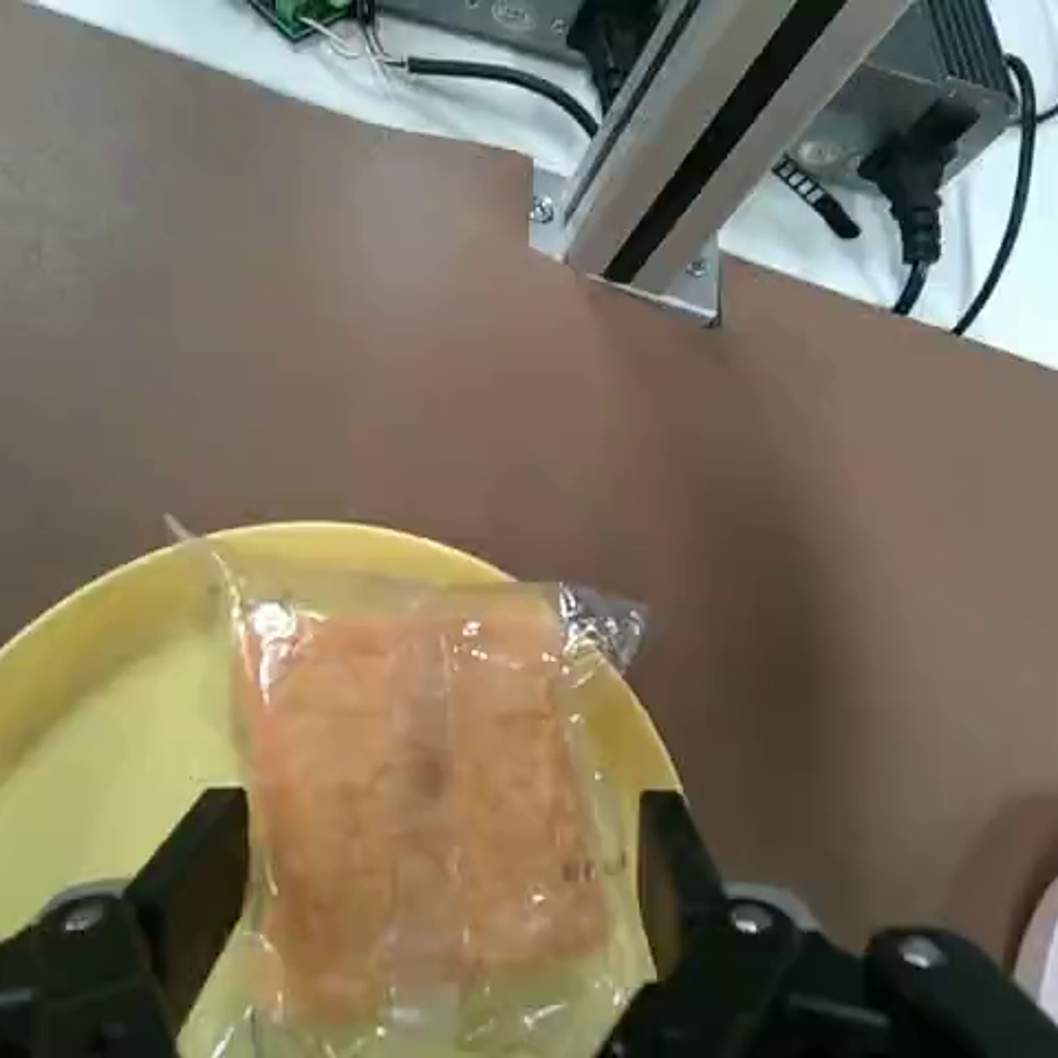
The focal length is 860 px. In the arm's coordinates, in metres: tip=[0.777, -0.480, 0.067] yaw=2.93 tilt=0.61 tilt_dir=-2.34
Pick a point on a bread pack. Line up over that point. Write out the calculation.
Bread pack: pixel (424, 752)
Spot straight below the gripper: (428, 823)
Offset right in the image ≈ -0.001 m
Offset up in the image ≈ 0.014 m
Image right, in the arm's axes = (cos(yaw), sin(yaw)) = (cos(2.93), sin(2.93)) = (-0.978, 0.210)
Image up, in the arm's axes = (-sin(yaw), cos(yaw)) = (-0.210, -0.978)
Move = offset right × image right + offset up × image up = -0.001 × (-0.978, 0.210) + 0.014 × (-0.210, -0.978) = (-0.002, -0.014) m
New position = tip + move = (0.777, -0.480) + (-0.002, -0.014) = (0.775, -0.494) m
Distance to move = √((-0.002)² + (-0.014)²) = 0.014 m
Lined up before moving (within 0.02 m)? 0.014 < 0.02, so yes
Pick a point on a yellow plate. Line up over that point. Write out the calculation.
Yellow plate: pixel (27, 752)
Spot straight below the gripper: (428, 823)
Offset right in the image ≈ -0.080 m
Offset up in the image ≈ 0.016 m
Image right, in the arm's axes = (cos(yaw), sin(yaw)) = (cos(2.93), sin(2.93)) = (-0.978, 0.210)
Image up, in the arm's axes = (-sin(yaw), cos(yaw)) = (-0.210, -0.978)
Move = offset right × image right + offset up × image up = -0.080 × (-0.978, 0.210) + 0.016 × (-0.210, -0.978) = (0.075, -0.032) m
New position = tip + move = (0.777, -0.480) + (0.075, -0.032) = (0.852, -0.512) m
Distance to move = √(0.075² + (-0.032)²) = 0.082 m
Lined up before moving (within 0.02 m)? 0.082 ≥ 0.02, so no
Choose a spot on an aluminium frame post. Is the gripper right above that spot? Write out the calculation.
Aluminium frame post: pixel (710, 131)
Spot straight below the gripper: (428, 823)
Offset right in the image ≈ 0.067 m
Offset up in the image ≈ 0.179 m
Image right, in the arm's axes = (cos(yaw), sin(yaw)) = (cos(2.93), sin(2.93)) = (-0.978, 0.210)
Image up, in the arm's axes = (-sin(yaw), cos(yaw)) = (-0.210, -0.978)
Move = offset right × image right + offset up × image up = 0.067 × (-0.978, 0.210) + 0.179 × (-0.210, -0.978) = (-0.103, -0.161) m
New position = tip + move = (0.777, -0.480) + (-0.103, -0.161) = (0.674, -0.641) m
Distance to move = √((-0.103)² + (-0.161)²) = 0.191 m
Lined up (within 0.02 m)? 0.191 ≥ 0.02, so no
